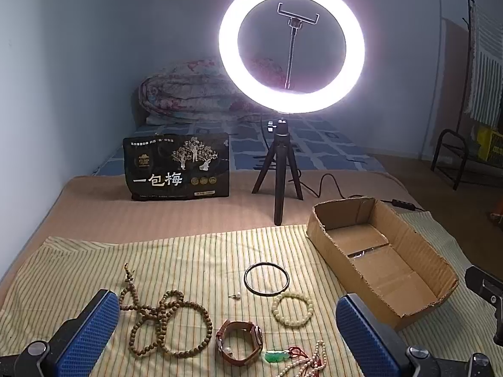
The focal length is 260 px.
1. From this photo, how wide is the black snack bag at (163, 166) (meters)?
0.144m
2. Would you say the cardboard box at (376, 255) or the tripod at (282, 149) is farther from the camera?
the tripod
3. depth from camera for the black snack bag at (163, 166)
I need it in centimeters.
55.4cm
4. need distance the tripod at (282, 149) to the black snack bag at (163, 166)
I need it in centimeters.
25.3cm
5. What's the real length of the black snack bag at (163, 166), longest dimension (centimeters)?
23.1cm
